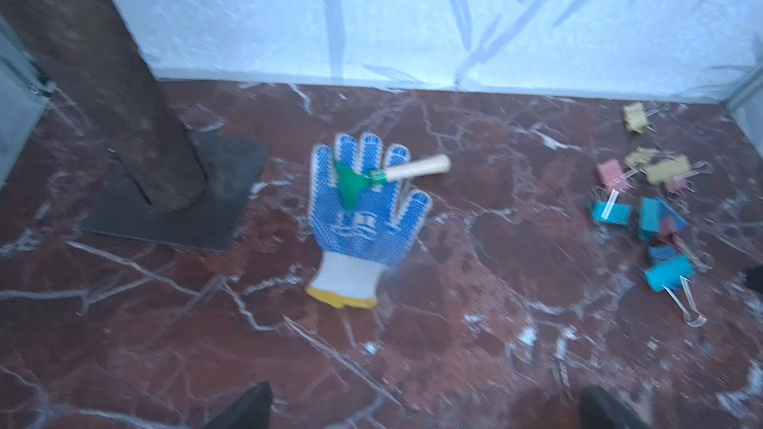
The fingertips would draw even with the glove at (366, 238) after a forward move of 25 cm.
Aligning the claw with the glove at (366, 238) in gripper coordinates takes 6 cm left and 9 cm down.
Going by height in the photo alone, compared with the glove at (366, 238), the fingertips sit lower.
